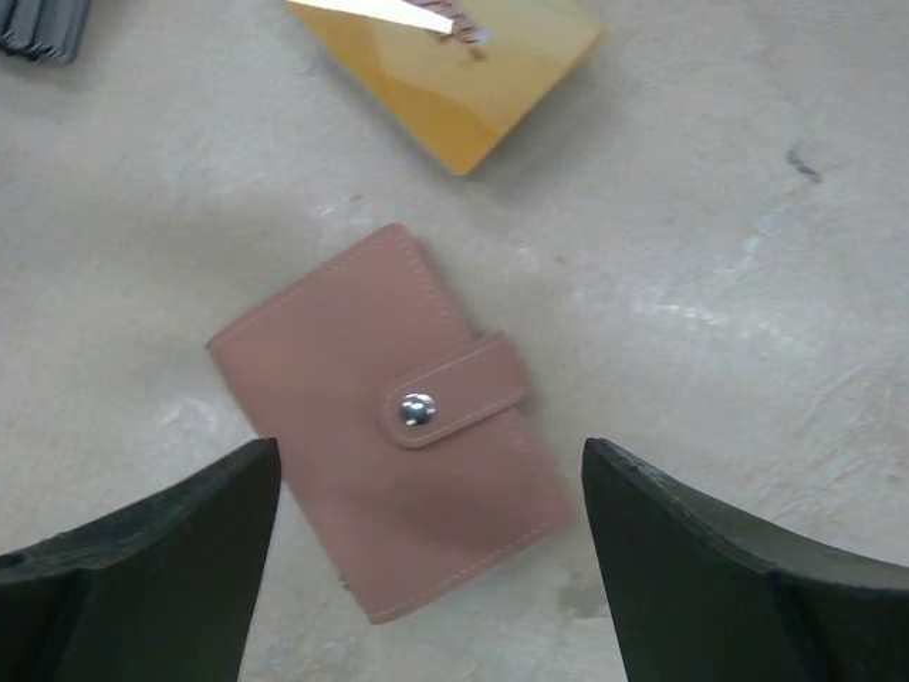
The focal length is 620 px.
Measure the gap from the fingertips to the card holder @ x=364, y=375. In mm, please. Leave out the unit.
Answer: 51
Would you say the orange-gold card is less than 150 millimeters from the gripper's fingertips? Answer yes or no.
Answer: Yes.
